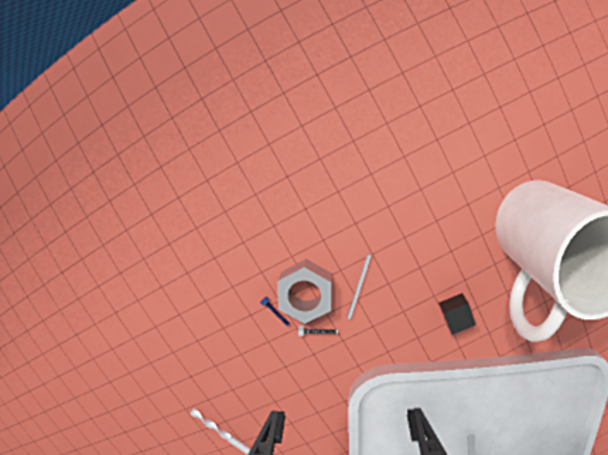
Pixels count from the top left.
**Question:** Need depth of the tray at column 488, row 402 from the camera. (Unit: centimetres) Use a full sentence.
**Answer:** Relative to the camera, the tray at column 488, row 402 sits at a depth of 36.6 centimetres.

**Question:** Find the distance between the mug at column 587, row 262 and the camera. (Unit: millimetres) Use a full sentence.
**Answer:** The distance between the lens and the mug at column 587, row 262 is 284 millimetres.

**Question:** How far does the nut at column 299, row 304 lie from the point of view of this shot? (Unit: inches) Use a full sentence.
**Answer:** The nut at column 299, row 304 appears at a camera distance of 13.7 inches.

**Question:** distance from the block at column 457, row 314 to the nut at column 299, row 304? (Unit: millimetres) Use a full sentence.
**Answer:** The distance from the block at column 457, row 314 to the nut at column 299, row 304 is 119 millimetres.

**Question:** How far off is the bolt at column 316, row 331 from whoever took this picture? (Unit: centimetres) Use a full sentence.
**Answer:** The range from the camera to the bolt at column 316, row 331 is 35.7 centimetres.

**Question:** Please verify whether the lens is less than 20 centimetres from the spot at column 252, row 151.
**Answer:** No

